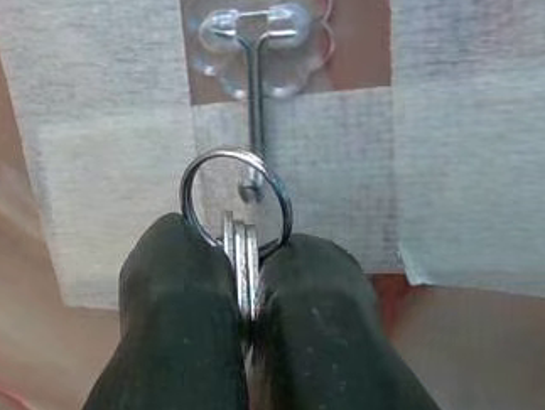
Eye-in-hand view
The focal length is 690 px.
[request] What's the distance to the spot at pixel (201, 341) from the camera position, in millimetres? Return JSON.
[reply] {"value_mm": 71}
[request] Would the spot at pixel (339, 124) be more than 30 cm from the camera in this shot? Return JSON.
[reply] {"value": false}
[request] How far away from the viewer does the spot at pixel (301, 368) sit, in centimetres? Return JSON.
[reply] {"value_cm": 6.8}
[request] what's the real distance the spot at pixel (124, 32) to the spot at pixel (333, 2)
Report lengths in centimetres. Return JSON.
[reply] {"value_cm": 3.5}
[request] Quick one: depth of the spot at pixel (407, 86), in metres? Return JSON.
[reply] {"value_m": 0.111}
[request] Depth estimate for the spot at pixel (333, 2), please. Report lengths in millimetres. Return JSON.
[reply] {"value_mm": 106}
